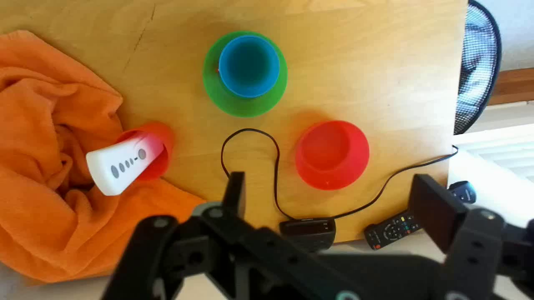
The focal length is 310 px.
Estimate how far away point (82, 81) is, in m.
0.440
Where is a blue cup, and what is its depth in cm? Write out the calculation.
Pixel: (249, 61)
Edge pixels: (249, 35), (249, 98)
Size in the image = 98 − 35 = 63 px
Actual size ≈ 7.6 cm
Distance = focal length × actual size / size in the image = 310 × 7.6 / 63 = 37.4 cm
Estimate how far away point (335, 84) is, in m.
0.490
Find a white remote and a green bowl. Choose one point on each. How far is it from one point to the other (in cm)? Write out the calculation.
White remote: at (117, 161), depth ≈ 38.2 cm
Green bowl: at (245, 107), depth ≈ 46.6 cm
Offset in the image plane ≈ 17.2 cm
Depth offset = 46.6 − 38.2 = 8.4 cm
Distance = √(offset in the image plane² + depth offset²) = √(17.2² + 8.4²) = 19.1 cm
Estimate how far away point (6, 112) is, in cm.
38.1
